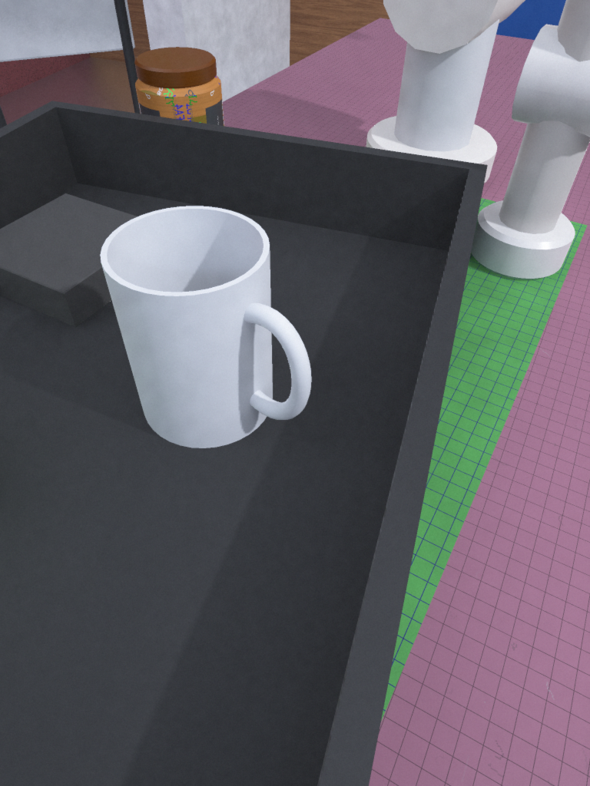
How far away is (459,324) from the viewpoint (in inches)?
15.87

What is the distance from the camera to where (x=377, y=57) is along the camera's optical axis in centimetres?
87.9

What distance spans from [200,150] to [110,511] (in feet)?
1.111

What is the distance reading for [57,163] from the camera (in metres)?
0.511

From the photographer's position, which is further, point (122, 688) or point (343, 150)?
point (343, 150)

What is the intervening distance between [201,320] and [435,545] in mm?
165

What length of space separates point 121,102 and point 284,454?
11.227 feet

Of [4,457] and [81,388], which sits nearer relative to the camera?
[4,457]

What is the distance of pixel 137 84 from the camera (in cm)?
48.2

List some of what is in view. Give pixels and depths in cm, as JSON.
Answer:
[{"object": "mug", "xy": [203, 332], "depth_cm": 25.3}]

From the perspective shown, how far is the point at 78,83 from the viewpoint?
10.884 feet

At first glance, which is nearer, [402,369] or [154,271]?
[154,271]

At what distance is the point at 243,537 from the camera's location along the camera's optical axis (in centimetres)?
27.6

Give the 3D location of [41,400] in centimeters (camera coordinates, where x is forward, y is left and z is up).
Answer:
(33.9, 16.0, -0.5)

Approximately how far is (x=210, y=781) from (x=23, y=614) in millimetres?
112

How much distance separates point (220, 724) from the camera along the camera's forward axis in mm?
218

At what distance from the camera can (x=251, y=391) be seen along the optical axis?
300mm

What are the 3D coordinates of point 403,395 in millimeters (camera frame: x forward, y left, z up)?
(347, -70, -2)
